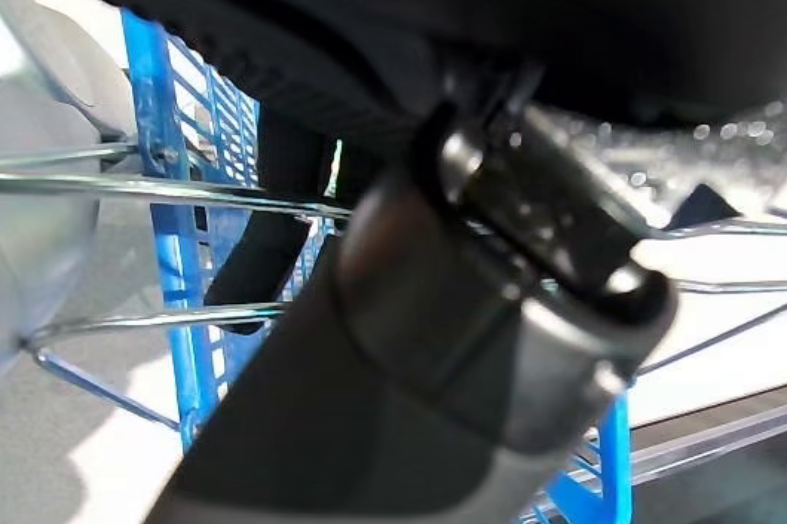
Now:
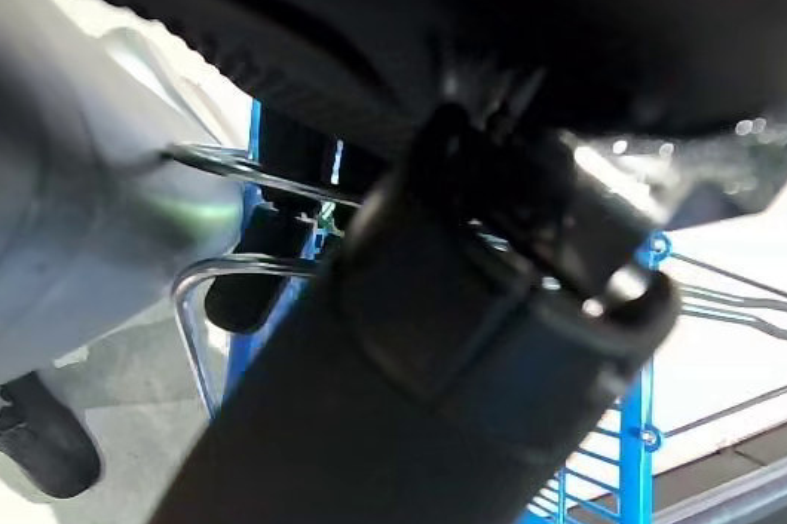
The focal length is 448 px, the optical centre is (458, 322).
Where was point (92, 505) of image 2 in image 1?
out of view
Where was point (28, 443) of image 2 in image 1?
out of view
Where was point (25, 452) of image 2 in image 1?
out of view
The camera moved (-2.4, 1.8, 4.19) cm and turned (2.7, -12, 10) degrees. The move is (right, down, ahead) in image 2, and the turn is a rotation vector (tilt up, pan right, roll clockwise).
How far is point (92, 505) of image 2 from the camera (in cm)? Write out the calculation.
Same point in image 1: out of view, so can't triangulate
Depth by eye ≈ 49.8 cm
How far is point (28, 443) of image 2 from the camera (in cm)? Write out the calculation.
Same point in image 1: out of view, so can't triangulate
Depth by eye ≈ 44.6 cm
